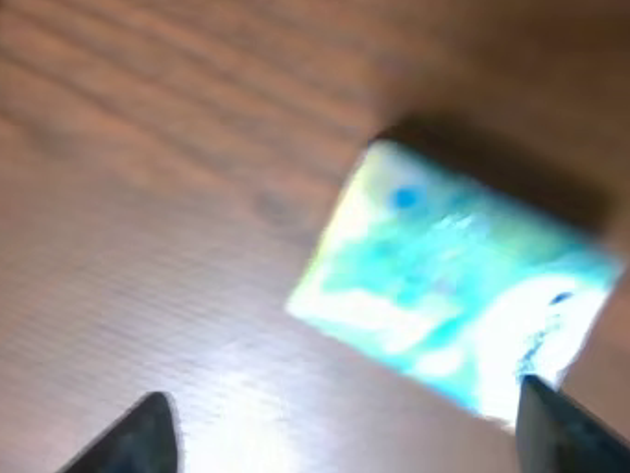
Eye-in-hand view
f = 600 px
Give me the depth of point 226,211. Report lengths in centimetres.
It's roughly 19.5 centimetres from the lens.
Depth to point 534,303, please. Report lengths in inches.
Roughly 6.0 inches from the viewpoint.
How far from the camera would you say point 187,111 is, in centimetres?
I'd say 19.2 centimetres.
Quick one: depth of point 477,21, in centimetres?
Maybe 17.6 centimetres.
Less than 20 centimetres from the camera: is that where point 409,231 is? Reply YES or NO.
YES.
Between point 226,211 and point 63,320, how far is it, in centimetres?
approx 6.9 centimetres
